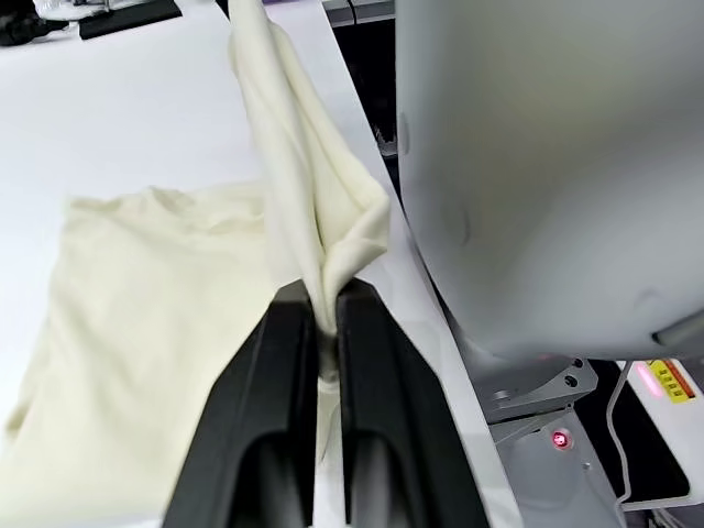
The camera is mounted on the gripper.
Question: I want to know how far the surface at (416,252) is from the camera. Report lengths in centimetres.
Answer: About 25.8 cm

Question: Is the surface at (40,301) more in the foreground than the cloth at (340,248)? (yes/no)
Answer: No

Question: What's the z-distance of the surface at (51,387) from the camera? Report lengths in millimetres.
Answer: About 211 mm

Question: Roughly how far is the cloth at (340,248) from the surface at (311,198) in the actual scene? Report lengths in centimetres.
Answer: About 2.1 cm

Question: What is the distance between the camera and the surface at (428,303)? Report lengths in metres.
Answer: About 0.232 m

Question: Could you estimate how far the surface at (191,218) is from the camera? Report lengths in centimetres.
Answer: About 28.0 cm

